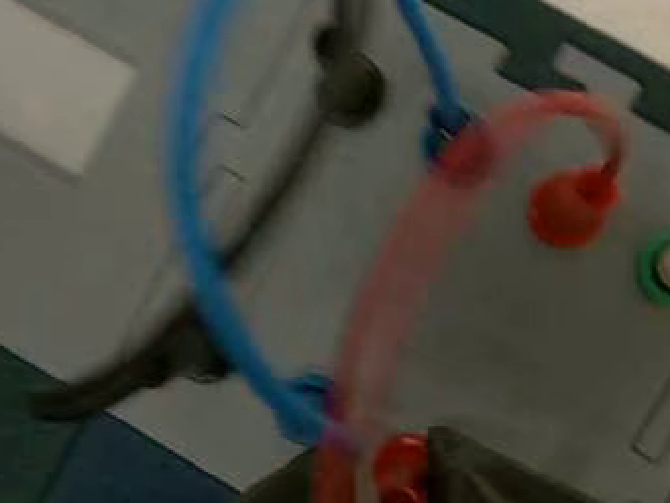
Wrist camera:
**Between pixel [484, 146] and pixel [54, 268], what's the distance in mm?**
86 mm

**Give me the depth of pixel [54, 268]. (Unit: mm)**
164 mm

**Need depth of pixel [417, 323] from the camera. (Unit: mm)**
155 mm

**Tell me the distance between the camera and pixel [484, 146]. (Unit: mm)**
154 mm

**Camera distance of pixel [266, 179] in mm?**
159 mm

**the depth at pixel [496, 91] in mm?**
155 mm

**Next, the distance between pixel [531, 93] and pixel [266, 179]. (Unit: mm)**
51 mm

